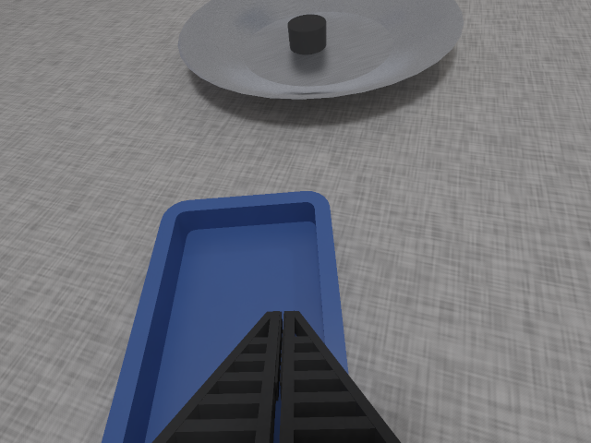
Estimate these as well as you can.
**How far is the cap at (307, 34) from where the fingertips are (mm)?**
212mm, roughly.

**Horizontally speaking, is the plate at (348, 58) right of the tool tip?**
yep

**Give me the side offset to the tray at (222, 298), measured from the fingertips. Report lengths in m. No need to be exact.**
0.03m to the left, more or less.

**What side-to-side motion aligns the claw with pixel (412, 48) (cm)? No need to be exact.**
Approximately 9cm to the right.

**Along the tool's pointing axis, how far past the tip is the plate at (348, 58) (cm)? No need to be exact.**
Roughly 18cm ahead of the tips.

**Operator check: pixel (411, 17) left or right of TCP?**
I'd say right.

